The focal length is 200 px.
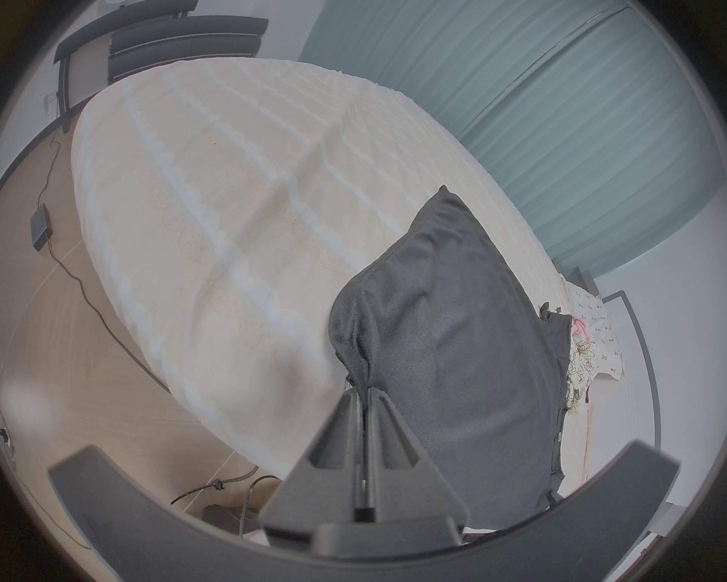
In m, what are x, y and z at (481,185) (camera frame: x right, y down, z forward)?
(0.417, -0.373, 0.578)

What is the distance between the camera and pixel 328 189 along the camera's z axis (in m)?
0.183

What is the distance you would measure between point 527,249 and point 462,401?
2.402 feet

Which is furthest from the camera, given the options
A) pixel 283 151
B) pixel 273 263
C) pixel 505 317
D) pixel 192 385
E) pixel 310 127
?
pixel 505 317

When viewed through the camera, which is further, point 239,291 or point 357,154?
point 357,154

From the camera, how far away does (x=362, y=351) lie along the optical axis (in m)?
0.121

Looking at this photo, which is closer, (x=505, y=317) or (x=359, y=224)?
(x=359, y=224)

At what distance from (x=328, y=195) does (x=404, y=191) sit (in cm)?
12.8

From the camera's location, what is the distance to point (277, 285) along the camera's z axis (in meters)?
0.123

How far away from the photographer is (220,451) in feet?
0.250

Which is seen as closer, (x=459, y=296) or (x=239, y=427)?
(x=239, y=427)

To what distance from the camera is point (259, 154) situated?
155 millimetres

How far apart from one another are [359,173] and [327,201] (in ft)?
0.263

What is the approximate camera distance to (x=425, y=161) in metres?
0.368

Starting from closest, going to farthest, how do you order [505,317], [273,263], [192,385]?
[192,385] → [273,263] → [505,317]

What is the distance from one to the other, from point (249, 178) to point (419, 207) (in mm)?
212

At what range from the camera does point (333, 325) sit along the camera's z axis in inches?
4.94

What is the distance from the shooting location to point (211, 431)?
0.080 metres

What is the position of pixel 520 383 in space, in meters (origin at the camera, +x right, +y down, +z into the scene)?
(0.219, 0.128, 0.212)

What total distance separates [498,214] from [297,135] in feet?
2.019

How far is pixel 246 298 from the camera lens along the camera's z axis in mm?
110

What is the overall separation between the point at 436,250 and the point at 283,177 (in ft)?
0.579

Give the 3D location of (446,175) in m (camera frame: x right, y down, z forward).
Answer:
(0.196, -0.271, 0.399)
